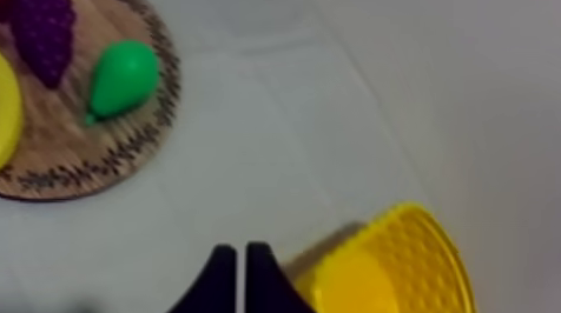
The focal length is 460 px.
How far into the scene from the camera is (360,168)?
56.6 centimetres

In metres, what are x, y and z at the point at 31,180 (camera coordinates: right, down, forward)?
(-0.206, 0.019, 0.339)

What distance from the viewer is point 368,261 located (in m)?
0.502

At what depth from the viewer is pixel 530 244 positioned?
0.541m

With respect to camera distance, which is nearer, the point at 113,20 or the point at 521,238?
the point at 113,20

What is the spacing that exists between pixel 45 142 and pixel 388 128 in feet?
1.460

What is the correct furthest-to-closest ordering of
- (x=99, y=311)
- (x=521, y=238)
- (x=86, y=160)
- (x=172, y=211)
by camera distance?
(x=521, y=238)
(x=172, y=211)
(x=86, y=160)
(x=99, y=311)

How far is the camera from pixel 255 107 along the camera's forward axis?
0.513 meters

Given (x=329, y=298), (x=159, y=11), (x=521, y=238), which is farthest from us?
(x=521, y=238)

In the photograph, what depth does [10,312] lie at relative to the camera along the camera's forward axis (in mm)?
294

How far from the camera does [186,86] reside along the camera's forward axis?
1.559ft

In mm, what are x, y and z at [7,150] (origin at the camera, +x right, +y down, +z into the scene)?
(-218, -7, 320)

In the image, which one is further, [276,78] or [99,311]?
[276,78]

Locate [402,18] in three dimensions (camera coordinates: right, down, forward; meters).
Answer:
(0.167, -0.189, 0.590)

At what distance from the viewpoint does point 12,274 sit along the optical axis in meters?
0.307

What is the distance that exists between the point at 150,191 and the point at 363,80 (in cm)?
36.6

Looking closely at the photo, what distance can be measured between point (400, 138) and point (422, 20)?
16.9 centimetres

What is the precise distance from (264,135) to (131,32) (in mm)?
185

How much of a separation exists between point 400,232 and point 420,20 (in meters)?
0.287

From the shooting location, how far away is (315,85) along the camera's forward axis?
58.4 centimetres

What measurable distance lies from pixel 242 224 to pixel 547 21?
42.1cm

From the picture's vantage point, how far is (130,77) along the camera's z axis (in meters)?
0.384

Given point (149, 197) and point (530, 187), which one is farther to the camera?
point (530, 187)
